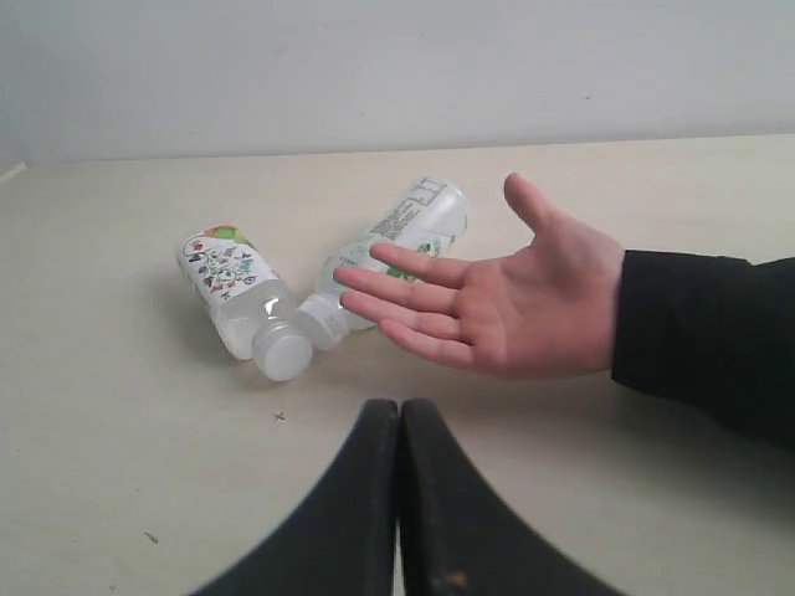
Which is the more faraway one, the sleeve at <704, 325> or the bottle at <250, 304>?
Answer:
bottle
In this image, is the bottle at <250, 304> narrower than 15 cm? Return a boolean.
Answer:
true
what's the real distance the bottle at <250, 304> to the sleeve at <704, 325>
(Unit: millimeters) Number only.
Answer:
310
